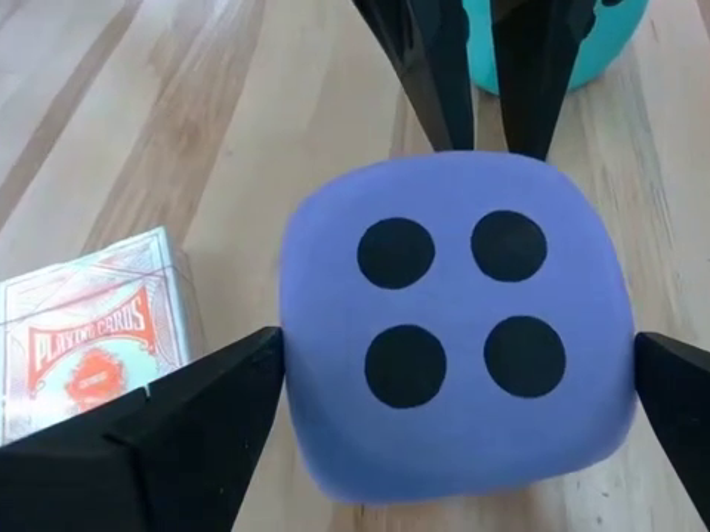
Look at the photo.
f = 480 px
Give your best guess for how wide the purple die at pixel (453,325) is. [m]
I'd put it at 0.076 meters.
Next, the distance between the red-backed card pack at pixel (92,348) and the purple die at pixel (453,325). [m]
My estimate is 0.146 meters.
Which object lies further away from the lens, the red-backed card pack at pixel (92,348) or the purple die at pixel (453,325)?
Looks like the red-backed card pack.
